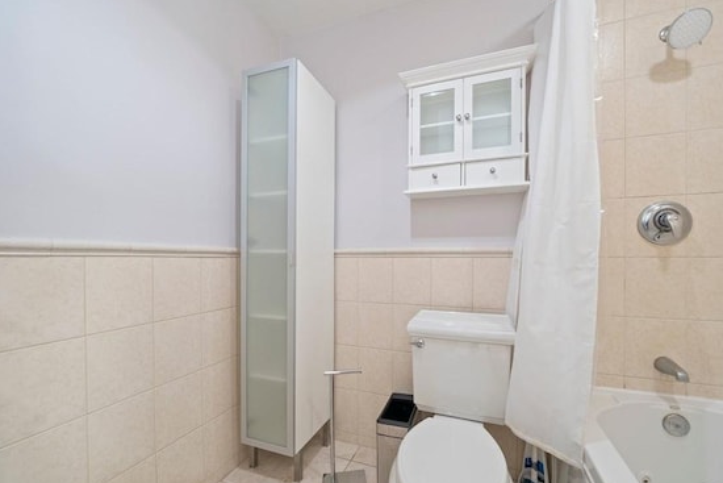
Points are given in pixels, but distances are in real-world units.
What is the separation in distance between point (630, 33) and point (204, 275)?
2.15m

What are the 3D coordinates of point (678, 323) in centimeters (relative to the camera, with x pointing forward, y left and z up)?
(116, -133, -34)

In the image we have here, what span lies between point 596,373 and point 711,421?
1.22 ft

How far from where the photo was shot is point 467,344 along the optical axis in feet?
3.94

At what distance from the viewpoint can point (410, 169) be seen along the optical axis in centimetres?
150

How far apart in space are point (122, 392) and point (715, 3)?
8.82 feet

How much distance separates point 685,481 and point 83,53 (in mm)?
2585

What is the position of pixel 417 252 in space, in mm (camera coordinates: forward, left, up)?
(1567, -304, -61)

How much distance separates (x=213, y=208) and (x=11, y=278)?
0.71 m

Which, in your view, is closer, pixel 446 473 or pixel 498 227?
pixel 446 473

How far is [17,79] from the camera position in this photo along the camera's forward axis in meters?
0.88

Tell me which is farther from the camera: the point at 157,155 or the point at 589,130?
the point at 157,155

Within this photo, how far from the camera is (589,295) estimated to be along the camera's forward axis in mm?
932

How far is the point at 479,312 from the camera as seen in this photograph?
4.73ft

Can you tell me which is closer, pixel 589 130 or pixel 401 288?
pixel 589 130

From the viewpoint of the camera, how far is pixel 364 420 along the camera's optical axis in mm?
1632

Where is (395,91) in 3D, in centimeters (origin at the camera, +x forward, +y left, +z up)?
(166, -19, 81)

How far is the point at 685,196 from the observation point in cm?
117

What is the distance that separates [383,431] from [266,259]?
97 cm

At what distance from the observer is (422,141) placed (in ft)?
4.92

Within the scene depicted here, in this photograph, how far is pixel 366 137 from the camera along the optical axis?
1.71 meters
